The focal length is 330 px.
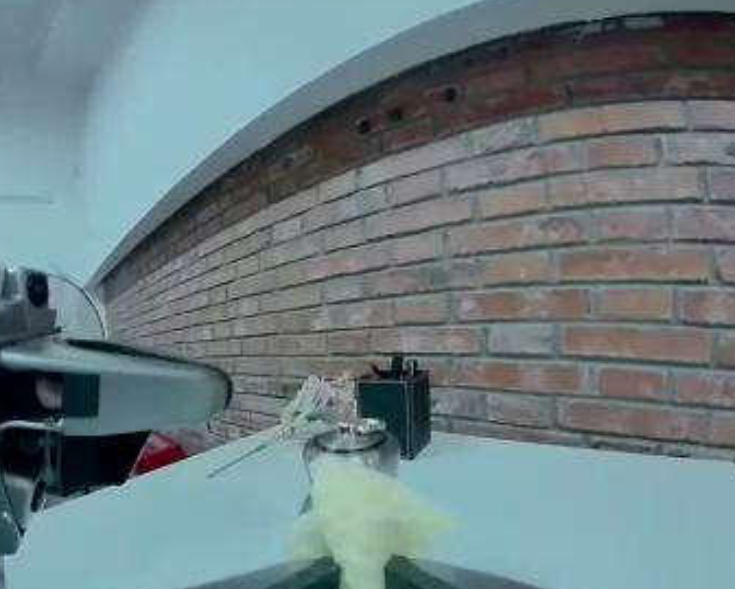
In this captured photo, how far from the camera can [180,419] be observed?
133mm

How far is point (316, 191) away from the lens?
82.8 centimetres

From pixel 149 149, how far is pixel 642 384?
1603 mm

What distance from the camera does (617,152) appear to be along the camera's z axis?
1.532ft

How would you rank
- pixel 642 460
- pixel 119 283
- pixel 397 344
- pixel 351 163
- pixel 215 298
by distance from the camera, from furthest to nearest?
pixel 119 283 → pixel 215 298 → pixel 351 163 → pixel 397 344 → pixel 642 460

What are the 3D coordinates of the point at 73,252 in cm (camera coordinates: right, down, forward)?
(-213.4, -44.5, 203.8)

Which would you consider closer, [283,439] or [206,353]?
[283,439]

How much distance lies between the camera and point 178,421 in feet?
0.433

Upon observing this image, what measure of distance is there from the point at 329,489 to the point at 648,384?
21.78 inches

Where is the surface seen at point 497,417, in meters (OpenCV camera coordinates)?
(0.239, 0.211, 0.547)

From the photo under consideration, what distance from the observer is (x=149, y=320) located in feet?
4.927

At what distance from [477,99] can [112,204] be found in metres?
1.670

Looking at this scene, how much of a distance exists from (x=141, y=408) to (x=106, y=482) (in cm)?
8.1

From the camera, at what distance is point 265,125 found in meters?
0.787

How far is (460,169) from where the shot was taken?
62.0 cm

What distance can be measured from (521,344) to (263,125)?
0.747 metres

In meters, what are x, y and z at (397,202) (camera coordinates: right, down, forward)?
(0.059, -0.188, 0.695)

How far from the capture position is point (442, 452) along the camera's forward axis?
0.456 m

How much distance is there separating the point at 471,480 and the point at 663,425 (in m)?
0.339

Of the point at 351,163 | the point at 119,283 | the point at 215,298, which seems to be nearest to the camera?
the point at 351,163

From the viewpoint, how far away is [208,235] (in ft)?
3.698

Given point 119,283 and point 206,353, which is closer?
point 206,353

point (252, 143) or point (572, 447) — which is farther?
point (252, 143)
